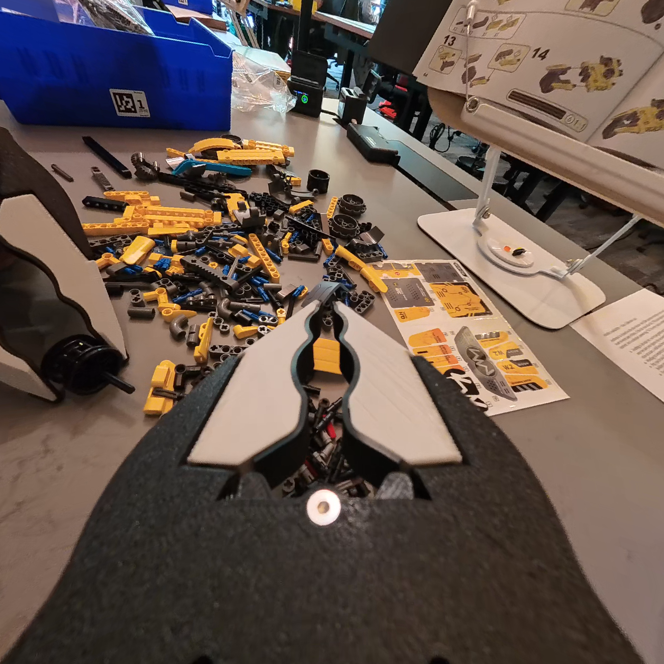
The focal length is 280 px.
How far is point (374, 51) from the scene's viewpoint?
318 mm

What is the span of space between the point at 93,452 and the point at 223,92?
0.507m

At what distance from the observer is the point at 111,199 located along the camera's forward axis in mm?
281

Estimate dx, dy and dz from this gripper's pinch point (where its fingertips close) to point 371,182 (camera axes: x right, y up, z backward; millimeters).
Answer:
(64, 227, -298)

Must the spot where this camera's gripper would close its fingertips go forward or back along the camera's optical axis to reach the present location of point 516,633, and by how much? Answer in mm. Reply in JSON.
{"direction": "back", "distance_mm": 114}

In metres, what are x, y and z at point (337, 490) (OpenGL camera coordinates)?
(0.003, -0.090, -0.158)

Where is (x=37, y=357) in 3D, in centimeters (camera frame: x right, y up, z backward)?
(-18.7, -1.6, -17.7)

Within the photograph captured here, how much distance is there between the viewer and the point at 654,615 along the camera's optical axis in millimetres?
154

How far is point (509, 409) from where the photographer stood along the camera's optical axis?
0.223 m

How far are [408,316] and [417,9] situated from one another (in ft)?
1.053

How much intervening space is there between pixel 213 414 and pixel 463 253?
0.371 metres

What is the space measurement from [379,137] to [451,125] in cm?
30.3

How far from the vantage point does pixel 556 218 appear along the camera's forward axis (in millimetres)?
2612

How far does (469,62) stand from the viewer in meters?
0.262

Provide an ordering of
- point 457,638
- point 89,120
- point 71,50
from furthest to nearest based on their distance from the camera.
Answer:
point 89,120
point 71,50
point 457,638

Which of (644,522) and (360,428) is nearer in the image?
(360,428)

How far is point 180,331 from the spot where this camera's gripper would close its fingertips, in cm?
12.0

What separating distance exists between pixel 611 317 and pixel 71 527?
1.682 feet

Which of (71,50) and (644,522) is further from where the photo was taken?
(71,50)

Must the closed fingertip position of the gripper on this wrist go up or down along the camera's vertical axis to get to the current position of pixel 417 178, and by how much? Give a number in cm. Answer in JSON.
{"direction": "up", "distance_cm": 26.3}

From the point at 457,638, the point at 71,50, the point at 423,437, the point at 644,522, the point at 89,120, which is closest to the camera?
the point at 457,638

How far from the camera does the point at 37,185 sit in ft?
0.501

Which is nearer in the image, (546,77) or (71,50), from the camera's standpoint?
(546,77)

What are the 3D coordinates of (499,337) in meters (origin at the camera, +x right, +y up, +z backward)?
(0.166, -0.005, -0.276)

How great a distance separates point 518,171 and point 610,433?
2544mm

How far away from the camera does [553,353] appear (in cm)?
27.5

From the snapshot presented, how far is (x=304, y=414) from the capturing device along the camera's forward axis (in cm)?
7.5
